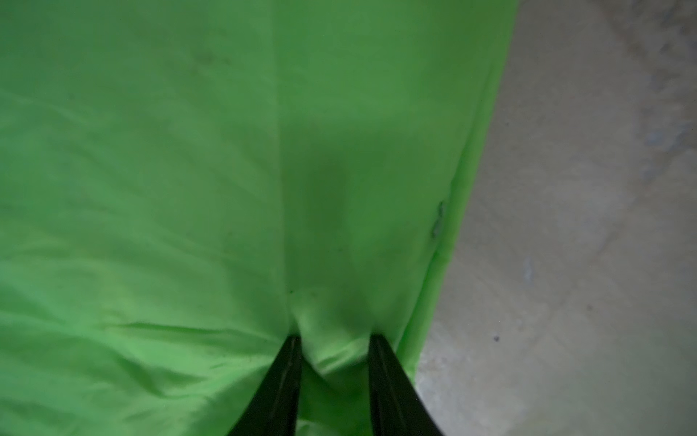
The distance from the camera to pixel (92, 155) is 80 mm.
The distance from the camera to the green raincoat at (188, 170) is 81 mm.
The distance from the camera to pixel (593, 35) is 68 mm.
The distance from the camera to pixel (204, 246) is 87 mm.
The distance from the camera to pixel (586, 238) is 83 mm.
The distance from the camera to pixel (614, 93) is 71 mm.
